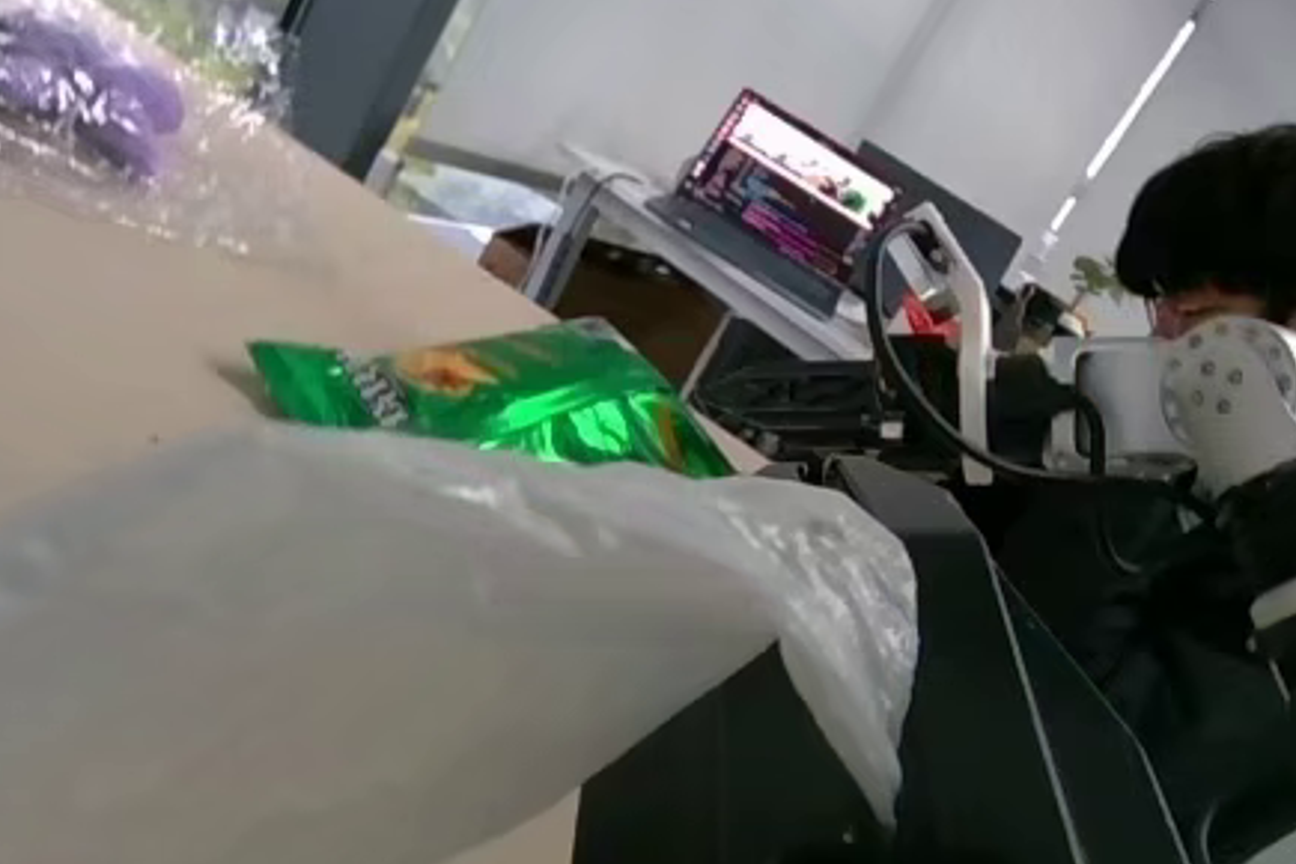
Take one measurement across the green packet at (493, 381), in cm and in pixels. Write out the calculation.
True span ≈ 16.2 cm
Edge pixels: (253, 357), (677, 401)
Apparent span = √((677 - 253)² + (401 - 357)²) = 426 px
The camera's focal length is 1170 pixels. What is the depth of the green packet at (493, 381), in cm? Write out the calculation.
Depth = focal length · true span / apparent span = 1170 · 16.2 / 426 = 44.5 cm
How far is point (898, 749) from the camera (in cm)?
6.2
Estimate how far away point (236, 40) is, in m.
0.619
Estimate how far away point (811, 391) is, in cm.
46.5
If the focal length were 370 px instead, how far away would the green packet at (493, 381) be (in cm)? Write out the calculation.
Depth = focal length · true span / apparent span = 370 · 16.2 / 426 = 14.1 cm
